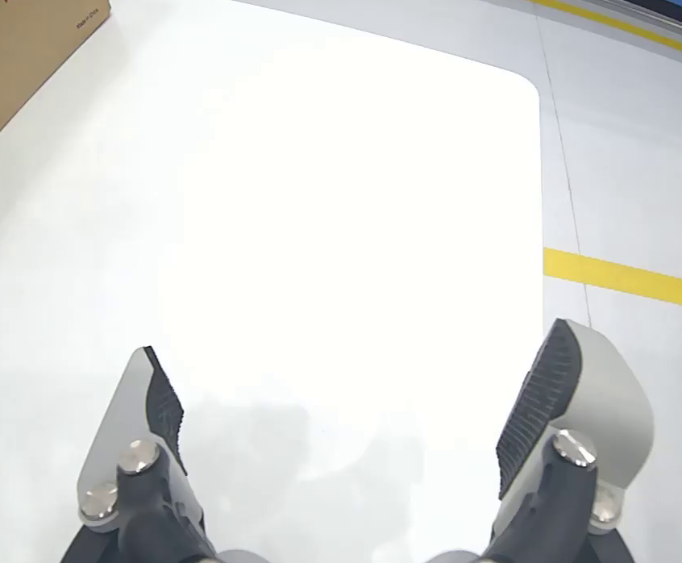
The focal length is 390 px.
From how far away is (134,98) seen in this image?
34.0 cm

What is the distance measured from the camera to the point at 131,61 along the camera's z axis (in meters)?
0.362

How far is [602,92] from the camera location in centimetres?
158.0

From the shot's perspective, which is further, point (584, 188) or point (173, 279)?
point (584, 188)

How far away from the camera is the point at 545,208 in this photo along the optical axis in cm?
117.4

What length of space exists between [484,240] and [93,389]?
279mm

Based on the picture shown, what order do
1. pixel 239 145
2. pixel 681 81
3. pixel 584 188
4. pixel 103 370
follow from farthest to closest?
1. pixel 681 81
2. pixel 584 188
3. pixel 239 145
4. pixel 103 370

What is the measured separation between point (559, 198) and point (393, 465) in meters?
1.238

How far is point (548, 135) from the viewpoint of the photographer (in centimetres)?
138.5

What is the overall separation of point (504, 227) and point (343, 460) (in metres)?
0.215

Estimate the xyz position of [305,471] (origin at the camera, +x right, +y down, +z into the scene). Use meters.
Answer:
(-0.022, 0.108, 0.212)

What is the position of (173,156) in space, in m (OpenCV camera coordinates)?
(-0.132, -0.093, 0.313)

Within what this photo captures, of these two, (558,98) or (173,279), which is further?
(558,98)

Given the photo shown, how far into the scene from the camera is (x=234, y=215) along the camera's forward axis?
0.291 m

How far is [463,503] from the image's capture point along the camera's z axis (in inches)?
8.19

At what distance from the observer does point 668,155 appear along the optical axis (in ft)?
4.651

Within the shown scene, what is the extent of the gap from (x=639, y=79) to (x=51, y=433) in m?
2.315

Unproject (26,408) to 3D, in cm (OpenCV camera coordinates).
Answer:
(-17.6, 7.2, 21.7)

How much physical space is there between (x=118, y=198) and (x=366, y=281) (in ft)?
0.612

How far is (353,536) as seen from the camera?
7.78 inches

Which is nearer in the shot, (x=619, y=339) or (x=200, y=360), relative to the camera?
(x=200, y=360)

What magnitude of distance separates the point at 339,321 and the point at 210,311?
8.3 cm

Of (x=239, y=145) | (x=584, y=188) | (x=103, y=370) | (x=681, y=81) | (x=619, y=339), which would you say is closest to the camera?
(x=103, y=370)
